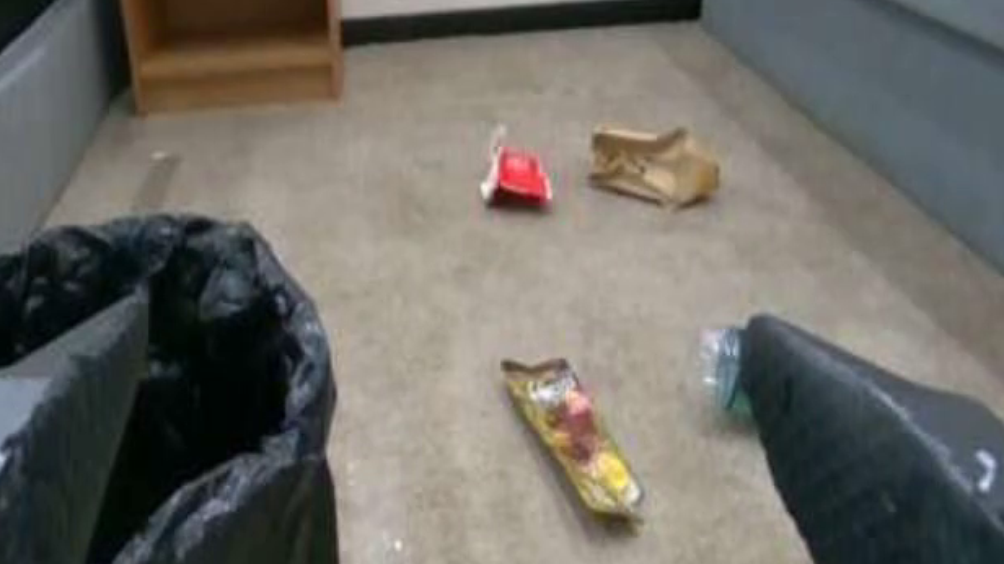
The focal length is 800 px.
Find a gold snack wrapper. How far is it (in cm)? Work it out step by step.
Location: (572, 437)
Edge pixels: (529, 363), (625, 524)
Apparent size = sqrt((625 - 529)^2 + (524 - 363)^2) = 187 px
Physical size: about 18.4 cm
Depth = focal length * physical size / apparent size = 800 * 18.4 / 187 = 78.7 cm
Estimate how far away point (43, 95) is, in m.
1.179
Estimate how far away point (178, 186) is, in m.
1.249
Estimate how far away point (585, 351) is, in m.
0.854
